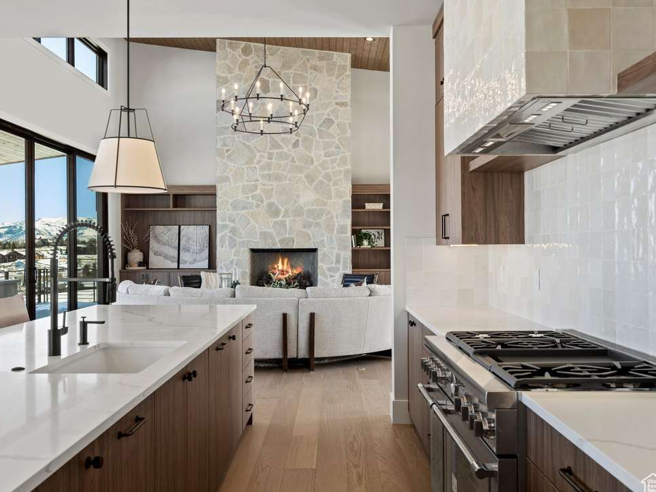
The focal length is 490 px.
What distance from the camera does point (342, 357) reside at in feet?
17.2

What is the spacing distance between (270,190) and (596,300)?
6794mm

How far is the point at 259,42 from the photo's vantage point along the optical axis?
839 cm

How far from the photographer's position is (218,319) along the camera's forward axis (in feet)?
8.83

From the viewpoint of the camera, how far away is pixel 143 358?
209cm

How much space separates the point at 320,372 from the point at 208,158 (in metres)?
5.15

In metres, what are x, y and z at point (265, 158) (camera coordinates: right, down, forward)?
(-1.07, -1.51, 8.41)

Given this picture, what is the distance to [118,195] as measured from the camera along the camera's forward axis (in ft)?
28.6

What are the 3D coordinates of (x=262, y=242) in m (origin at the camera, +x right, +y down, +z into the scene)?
(-1.12, -0.05, 8.35)

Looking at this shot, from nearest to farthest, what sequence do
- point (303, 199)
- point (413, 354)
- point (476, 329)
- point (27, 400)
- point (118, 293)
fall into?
point (27, 400), point (476, 329), point (413, 354), point (118, 293), point (303, 199)

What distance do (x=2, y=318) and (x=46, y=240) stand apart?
334 centimetres

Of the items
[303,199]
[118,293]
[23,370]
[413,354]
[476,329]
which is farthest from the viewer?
[303,199]

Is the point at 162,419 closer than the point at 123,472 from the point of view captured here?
No

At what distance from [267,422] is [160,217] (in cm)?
617

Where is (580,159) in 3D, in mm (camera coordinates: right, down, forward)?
(1125, -387, 2175)

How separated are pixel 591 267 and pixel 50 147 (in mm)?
6757

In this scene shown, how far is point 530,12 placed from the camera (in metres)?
1.38

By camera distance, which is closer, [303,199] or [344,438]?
[344,438]

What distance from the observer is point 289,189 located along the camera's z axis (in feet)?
27.6

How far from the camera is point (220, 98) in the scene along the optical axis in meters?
8.34

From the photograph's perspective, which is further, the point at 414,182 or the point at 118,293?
the point at 118,293

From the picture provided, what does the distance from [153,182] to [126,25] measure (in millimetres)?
1754

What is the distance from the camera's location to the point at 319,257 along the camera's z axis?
27.4ft
